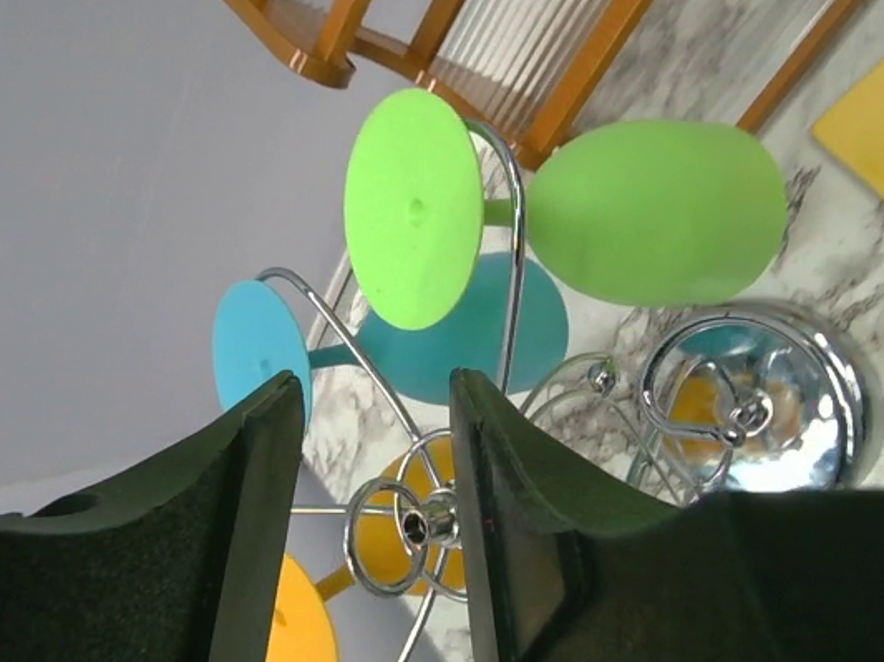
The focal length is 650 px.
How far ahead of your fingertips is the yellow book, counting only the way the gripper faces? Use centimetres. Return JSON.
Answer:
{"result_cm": 24.3}
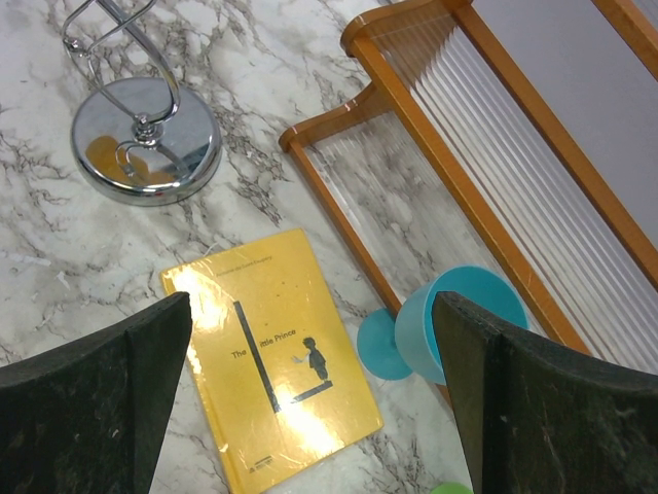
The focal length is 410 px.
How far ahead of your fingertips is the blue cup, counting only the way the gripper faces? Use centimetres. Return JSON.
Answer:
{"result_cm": 5.5}
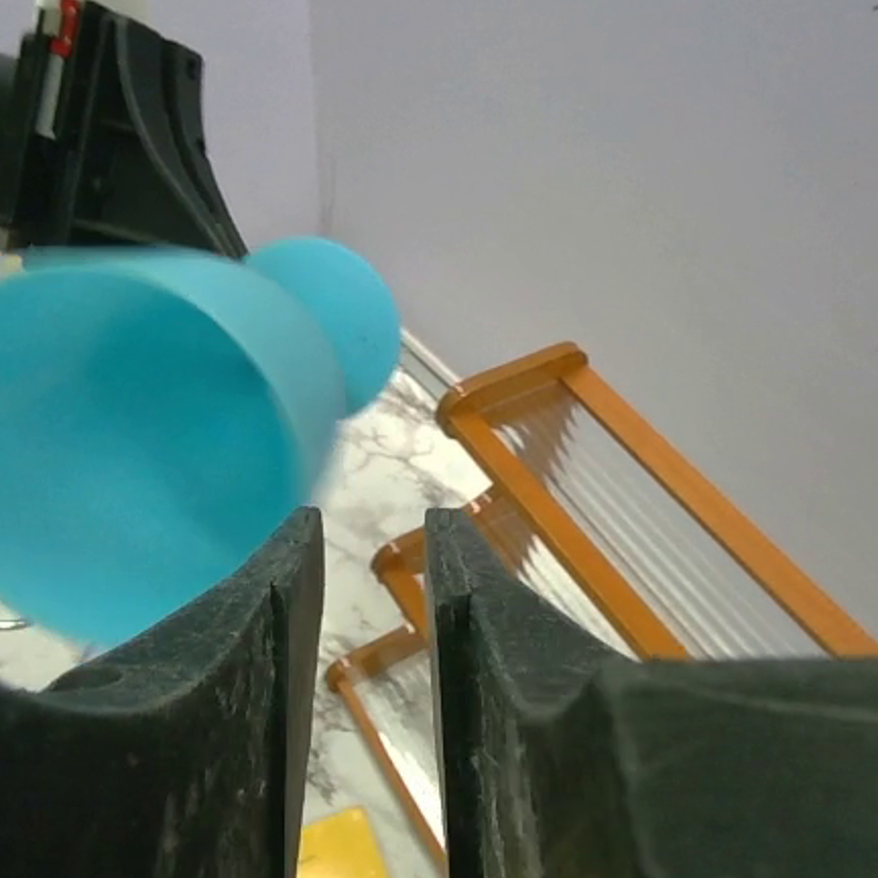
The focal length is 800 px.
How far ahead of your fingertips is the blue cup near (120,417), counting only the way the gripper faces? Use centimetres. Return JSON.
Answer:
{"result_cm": 4.4}
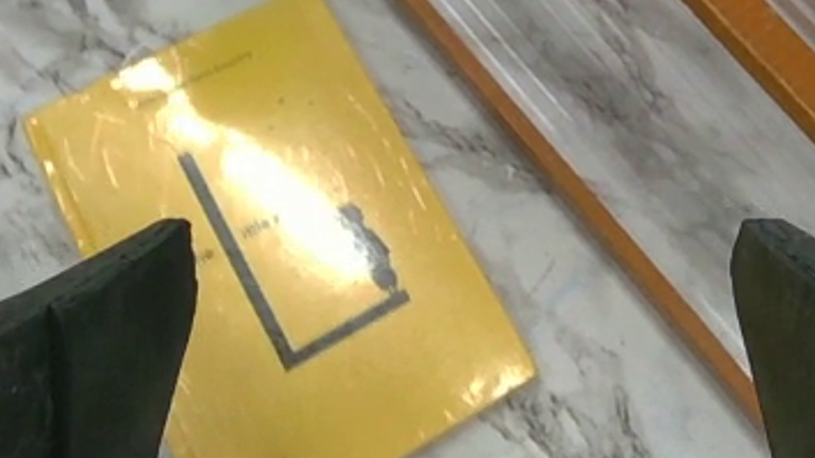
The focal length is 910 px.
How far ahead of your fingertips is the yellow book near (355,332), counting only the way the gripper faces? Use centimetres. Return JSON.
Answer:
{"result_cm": 9.9}
